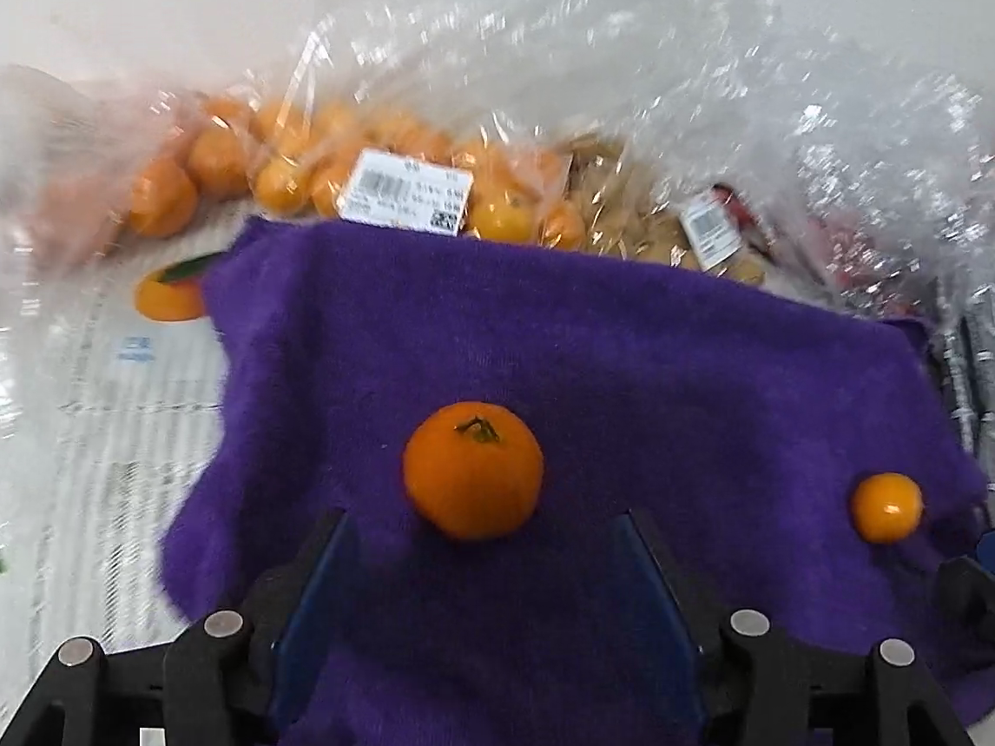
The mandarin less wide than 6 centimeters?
yep
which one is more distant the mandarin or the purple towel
the purple towel
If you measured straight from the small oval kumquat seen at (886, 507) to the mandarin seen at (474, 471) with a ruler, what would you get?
roughly 19.0 centimeters
